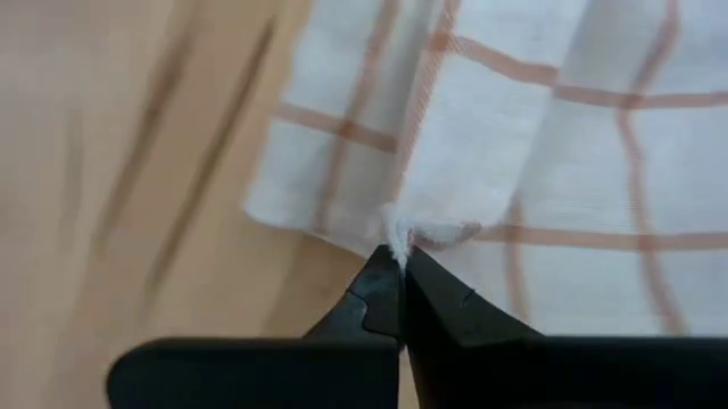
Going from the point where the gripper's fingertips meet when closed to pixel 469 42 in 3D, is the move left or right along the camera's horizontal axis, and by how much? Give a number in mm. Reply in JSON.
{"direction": "right", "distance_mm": 28}

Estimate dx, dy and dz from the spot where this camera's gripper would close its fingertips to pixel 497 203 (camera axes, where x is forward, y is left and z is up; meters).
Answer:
(0.035, -0.042, 0.019)

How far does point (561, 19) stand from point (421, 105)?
65mm

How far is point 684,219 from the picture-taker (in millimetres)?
153

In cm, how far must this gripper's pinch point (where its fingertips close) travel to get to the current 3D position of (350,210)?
5.2

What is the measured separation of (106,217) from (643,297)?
0.782 feet

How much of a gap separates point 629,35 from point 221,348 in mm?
181

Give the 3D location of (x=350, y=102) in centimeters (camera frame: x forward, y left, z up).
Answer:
(15.0, 0.4, 4.1)

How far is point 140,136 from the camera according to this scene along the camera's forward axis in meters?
0.17

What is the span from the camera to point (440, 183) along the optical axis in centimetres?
13.7

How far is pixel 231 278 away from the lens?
0.566 ft

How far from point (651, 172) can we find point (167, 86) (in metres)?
0.21

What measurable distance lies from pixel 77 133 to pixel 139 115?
0.03 meters

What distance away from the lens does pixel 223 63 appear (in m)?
0.16

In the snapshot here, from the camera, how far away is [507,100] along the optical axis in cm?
14.1

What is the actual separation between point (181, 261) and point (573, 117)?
183 millimetres

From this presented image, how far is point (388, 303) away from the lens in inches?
2.75

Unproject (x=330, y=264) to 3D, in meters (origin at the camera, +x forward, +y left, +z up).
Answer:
(0.173, 0.015, -0.028)

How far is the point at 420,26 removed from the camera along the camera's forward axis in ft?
0.46

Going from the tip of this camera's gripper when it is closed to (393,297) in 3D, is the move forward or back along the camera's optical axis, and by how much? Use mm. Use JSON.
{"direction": "back", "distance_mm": 36}

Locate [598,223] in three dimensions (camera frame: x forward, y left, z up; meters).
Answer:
(0.152, -0.098, -0.008)

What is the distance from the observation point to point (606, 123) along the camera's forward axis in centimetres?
15.2
